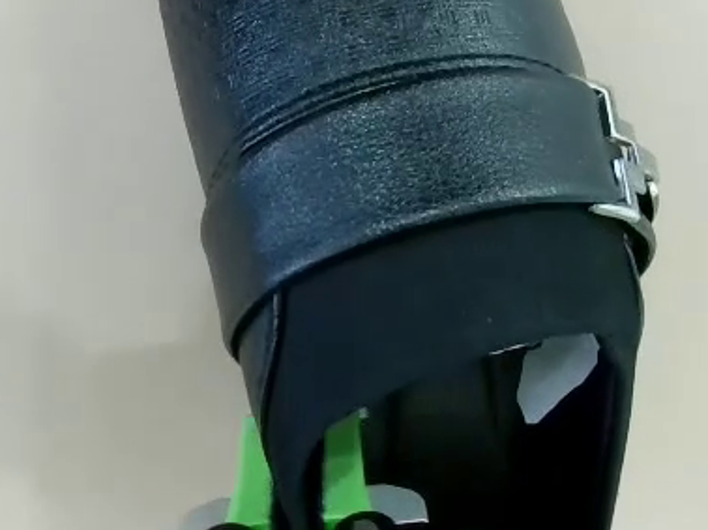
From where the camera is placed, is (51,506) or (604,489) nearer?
(604,489)

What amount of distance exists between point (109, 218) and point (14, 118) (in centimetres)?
3.8

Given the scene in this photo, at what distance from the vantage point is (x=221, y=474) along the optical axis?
20.4cm

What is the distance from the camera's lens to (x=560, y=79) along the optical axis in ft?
0.321

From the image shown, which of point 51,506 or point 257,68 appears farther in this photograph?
point 51,506

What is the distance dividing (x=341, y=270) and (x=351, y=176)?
0.013 m

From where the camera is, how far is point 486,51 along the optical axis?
0.096 meters

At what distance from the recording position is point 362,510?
0.110m

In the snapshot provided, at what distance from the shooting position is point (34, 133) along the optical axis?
0.163 metres

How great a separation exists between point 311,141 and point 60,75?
0.328ft

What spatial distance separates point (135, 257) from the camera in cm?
17.7

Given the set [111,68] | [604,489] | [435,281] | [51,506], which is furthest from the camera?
[51,506]

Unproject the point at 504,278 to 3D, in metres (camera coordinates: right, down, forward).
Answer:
(0.020, 0.002, 0.089)

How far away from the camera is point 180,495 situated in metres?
0.205

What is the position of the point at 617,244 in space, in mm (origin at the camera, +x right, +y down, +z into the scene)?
(39, -3, 96)

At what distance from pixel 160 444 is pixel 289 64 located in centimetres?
14.1

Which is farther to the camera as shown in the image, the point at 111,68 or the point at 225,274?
the point at 111,68

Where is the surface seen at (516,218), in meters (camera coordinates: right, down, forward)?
(0.022, -0.006, 0.091)

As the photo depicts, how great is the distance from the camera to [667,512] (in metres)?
0.236

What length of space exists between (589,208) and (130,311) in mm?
132

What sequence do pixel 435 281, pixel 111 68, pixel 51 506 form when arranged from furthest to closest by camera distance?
pixel 51 506, pixel 111 68, pixel 435 281

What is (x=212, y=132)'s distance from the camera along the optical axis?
0.341ft
